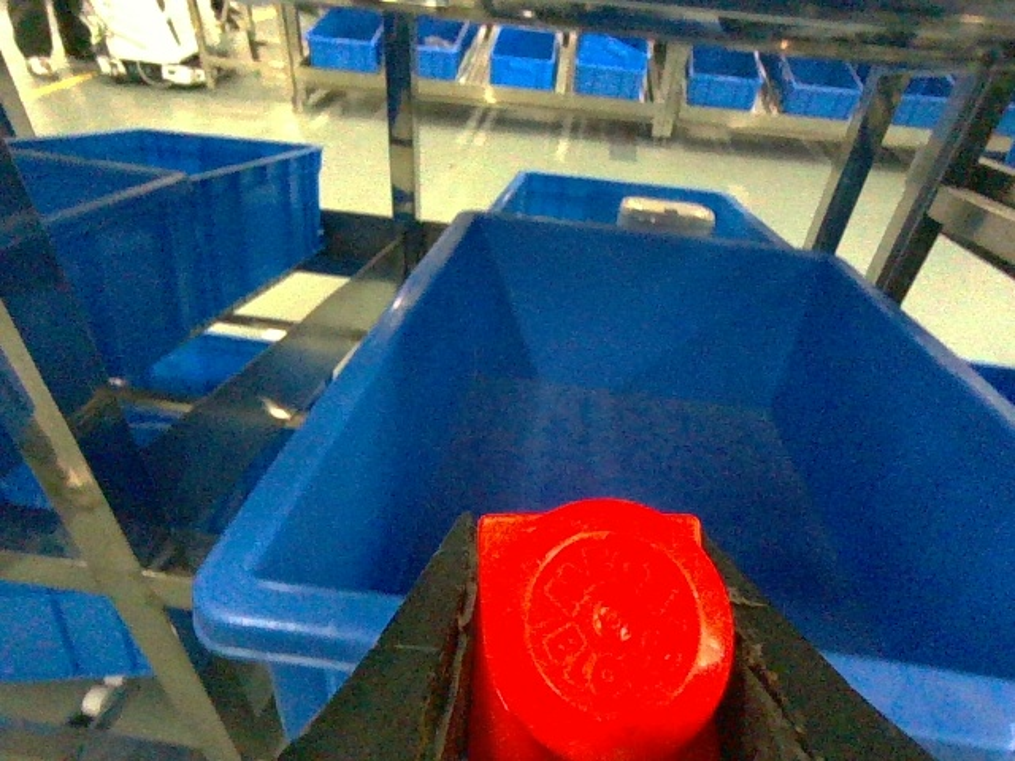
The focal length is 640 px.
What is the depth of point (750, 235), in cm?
78.6
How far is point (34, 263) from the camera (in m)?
0.31
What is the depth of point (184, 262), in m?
0.68
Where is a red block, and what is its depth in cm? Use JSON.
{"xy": [603, 627], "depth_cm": 7.0}
